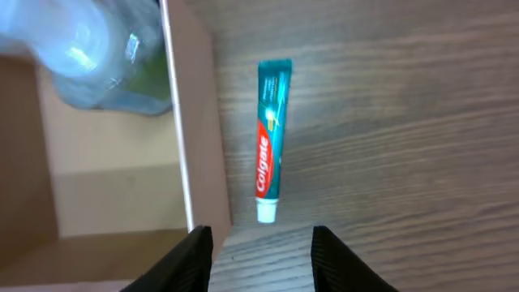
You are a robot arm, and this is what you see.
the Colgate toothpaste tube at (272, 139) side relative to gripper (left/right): Right.
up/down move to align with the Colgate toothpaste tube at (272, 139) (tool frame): Down: 2.5 centimetres.
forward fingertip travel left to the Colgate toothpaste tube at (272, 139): 15.1 centimetres.
